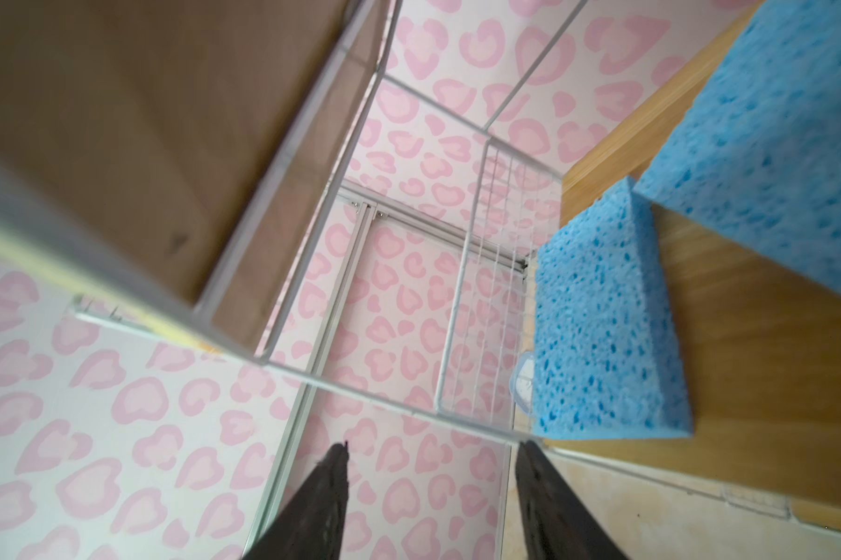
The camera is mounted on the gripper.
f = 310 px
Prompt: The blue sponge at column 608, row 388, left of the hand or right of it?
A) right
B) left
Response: A

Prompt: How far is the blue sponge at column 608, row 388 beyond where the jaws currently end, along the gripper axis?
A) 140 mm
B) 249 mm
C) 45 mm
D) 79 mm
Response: C

